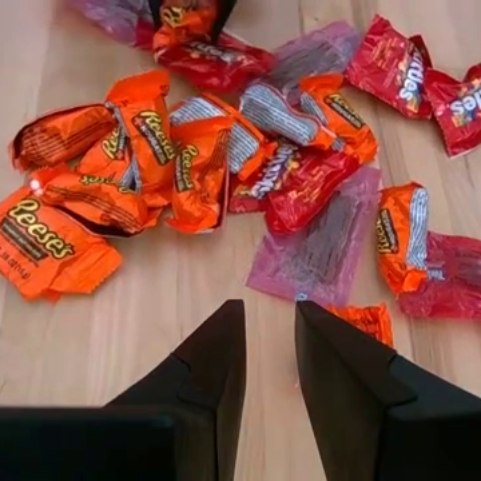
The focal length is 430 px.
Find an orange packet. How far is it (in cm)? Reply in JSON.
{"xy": [401, 215], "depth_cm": 27.0}
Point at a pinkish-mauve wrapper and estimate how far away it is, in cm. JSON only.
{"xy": [279, 279], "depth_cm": 26.3}
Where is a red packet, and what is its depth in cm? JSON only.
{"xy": [476, 107], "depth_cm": 31.9}
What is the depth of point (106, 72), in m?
0.300
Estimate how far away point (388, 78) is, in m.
0.325
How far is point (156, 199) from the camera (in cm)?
26.0
